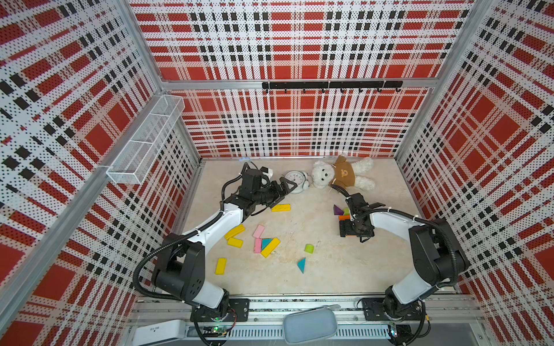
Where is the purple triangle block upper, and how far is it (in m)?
(337, 211), 0.982 m
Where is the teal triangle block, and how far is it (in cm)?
(301, 263), 84.8 cm
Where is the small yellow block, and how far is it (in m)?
(234, 242), 0.907 m
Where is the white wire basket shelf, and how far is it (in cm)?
(131, 165), 69.5 cm
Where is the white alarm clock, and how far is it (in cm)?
(299, 178), 109.0 cm
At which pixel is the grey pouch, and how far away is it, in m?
(302, 326), 0.692 m
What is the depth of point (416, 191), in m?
1.114
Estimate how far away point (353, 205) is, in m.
0.767
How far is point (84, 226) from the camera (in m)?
0.583
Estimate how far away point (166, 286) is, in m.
0.444
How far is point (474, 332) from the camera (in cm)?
71.0
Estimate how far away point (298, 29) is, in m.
0.769
